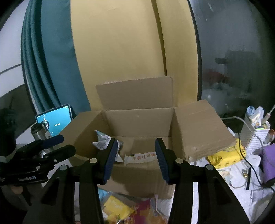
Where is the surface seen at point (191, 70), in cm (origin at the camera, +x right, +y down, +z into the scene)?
(15.3, -11.5, 25.0)

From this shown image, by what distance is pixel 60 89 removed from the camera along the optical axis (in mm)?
423

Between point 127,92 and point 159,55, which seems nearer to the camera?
point 159,55

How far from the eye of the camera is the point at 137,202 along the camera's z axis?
18.4 centimetres

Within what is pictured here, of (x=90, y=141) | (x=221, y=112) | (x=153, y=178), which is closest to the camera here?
(x=153, y=178)

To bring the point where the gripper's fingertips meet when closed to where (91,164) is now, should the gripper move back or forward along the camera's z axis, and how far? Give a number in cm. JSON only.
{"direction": "back", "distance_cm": 6.0}

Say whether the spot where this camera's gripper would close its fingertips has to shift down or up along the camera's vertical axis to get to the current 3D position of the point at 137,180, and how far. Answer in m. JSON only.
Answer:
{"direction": "down", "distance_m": 0.094}

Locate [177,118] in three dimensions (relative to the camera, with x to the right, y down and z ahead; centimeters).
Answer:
(11.6, 1.7, 28.6)

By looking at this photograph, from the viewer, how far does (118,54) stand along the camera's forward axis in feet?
0.942

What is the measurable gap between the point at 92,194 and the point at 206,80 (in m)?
0.589

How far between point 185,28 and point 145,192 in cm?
39.9

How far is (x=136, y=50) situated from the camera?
276mm

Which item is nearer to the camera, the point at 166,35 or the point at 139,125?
the point at 166,35

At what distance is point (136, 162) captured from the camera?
28.4cm

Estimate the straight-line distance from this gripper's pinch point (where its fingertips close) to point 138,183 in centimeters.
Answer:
11.2

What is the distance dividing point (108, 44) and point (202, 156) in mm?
373

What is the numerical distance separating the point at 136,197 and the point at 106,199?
2.86 inches

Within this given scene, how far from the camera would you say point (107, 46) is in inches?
10.90

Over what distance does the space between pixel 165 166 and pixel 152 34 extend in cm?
32.6

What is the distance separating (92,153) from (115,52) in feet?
1.074

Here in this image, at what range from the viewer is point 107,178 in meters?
0.069

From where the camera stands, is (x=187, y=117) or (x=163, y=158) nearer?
(x=163, y=158)

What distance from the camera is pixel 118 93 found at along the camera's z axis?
1.165ft

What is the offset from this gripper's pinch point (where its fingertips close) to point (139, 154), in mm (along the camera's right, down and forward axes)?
(7, 94, 186)

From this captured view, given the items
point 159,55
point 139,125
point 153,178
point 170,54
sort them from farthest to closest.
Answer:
1. point 139,125
2. point 159,55
3. point 170,54
4. point 153,178

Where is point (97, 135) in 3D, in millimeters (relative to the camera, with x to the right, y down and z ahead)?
(-137, 81, 348)

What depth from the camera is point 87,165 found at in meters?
0.067
